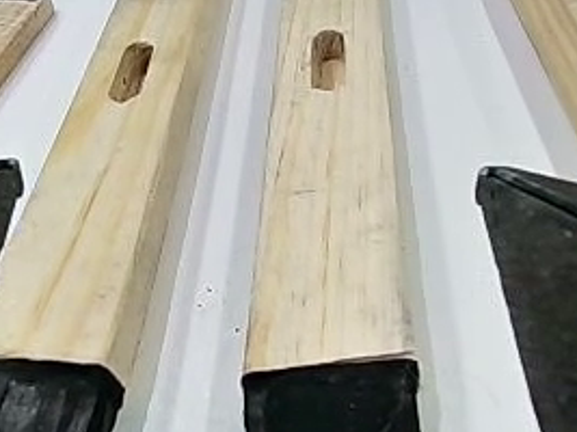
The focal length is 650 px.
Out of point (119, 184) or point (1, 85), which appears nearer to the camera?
point (119, 184)

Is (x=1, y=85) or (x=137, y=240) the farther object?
(x=1, y=85)

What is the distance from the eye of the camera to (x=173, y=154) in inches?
7.33

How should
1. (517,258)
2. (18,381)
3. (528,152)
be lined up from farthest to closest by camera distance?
1. (528,152)
2. (18,381)
3. (517,258)

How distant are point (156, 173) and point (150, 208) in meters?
0.011

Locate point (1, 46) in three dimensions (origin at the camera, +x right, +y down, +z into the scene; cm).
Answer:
(-10.9, -6.4, 23.8)

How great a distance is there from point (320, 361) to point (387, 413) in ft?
0.055

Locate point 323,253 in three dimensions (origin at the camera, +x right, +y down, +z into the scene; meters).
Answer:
(0.008, 0.009, 0.157)

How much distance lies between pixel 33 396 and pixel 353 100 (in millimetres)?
115

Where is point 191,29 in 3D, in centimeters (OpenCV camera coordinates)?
(-3.3, -6.4, 21.7)

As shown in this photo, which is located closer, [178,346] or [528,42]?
[178,346]

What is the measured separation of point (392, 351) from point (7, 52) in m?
0.187

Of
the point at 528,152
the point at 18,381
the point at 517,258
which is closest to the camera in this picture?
the point at 517,258

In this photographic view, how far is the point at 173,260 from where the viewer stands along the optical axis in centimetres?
18.5

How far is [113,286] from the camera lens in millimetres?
148

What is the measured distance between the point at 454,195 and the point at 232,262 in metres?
0.068

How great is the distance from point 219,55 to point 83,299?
0.129 m

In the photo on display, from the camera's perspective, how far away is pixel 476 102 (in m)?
0.217

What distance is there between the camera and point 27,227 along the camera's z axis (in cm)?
16.2

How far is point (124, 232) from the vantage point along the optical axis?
0.518 feet

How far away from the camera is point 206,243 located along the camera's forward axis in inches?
7.42

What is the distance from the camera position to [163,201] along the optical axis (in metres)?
0.177

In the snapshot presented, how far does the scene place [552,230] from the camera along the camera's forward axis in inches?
3.09
